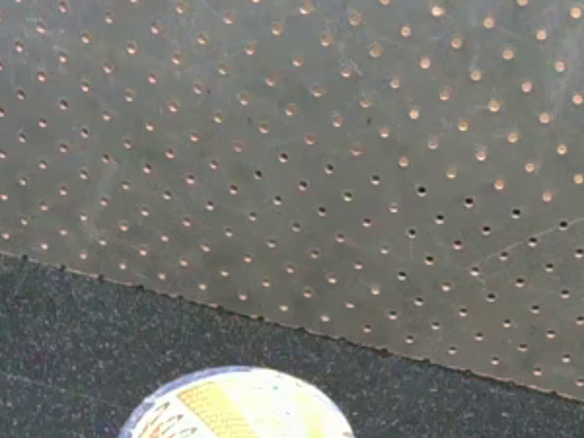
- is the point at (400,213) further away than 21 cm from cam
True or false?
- True.
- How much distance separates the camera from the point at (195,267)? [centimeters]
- Approx. 39.4 cm.
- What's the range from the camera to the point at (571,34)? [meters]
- Approx. 0.286 m.
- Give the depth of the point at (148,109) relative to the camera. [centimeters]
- Approx. 36.9 cm.
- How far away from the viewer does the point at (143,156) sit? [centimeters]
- Approx. 37.9 cm.
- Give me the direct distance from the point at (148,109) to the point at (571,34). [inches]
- Approx. 8.8 in.
